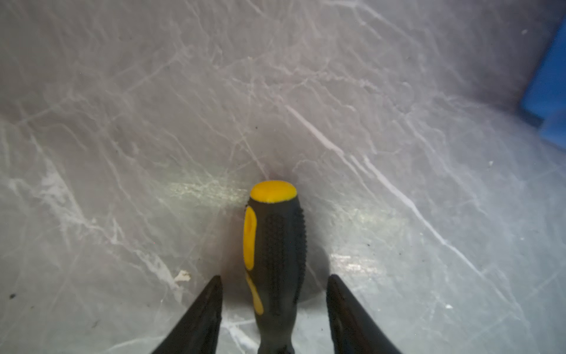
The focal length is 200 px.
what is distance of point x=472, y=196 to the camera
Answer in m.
0.095 metres.
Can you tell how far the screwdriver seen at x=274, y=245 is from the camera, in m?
0.069 metres.
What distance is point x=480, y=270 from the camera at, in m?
0.100 metres.
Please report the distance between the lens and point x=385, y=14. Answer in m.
0.083 metres.
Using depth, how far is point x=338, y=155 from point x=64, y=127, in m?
0.123 metres.
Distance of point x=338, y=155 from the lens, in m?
0.091 metres.
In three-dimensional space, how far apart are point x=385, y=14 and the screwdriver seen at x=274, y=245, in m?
0.098 metres.
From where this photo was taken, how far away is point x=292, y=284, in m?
0.074 metres.
